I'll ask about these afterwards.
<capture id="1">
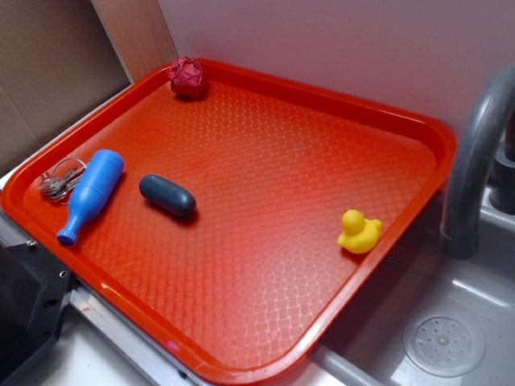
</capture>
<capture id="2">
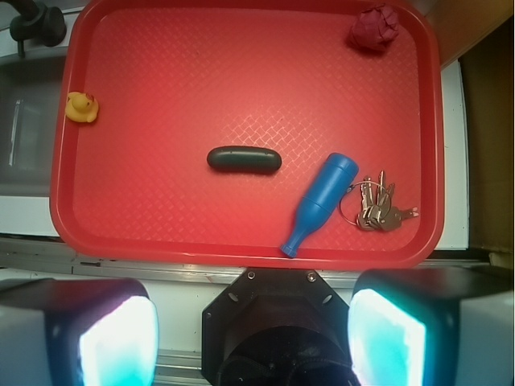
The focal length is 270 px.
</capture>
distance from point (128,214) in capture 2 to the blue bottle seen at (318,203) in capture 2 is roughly 0.200 m
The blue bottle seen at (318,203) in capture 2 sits 0.249 m from the camera.
